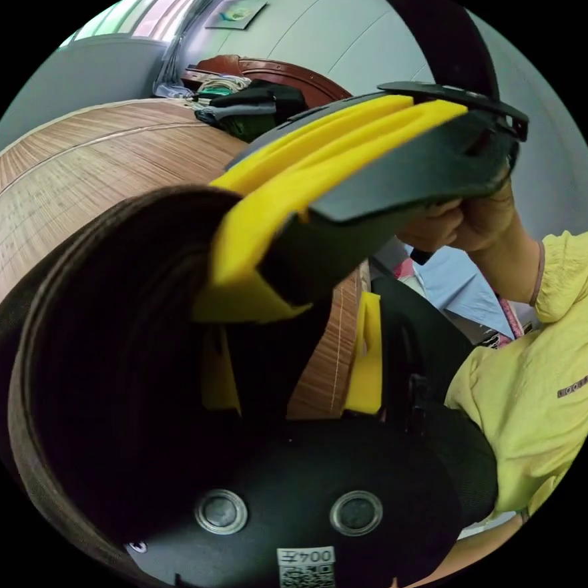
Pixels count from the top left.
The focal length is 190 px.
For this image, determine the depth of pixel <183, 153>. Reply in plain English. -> It's about 36.4 centimetres away.
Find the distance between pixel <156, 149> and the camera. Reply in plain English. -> 31.4 centimetres.
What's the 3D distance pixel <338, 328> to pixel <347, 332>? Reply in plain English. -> roughly 1.9 centimetres
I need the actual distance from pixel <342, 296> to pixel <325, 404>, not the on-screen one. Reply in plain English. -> Roughly 18.8 centimetres.
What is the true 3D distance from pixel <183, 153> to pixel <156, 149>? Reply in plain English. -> 7.8 centimetres
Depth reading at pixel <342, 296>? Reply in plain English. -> It's about 32.6 centimetres away.
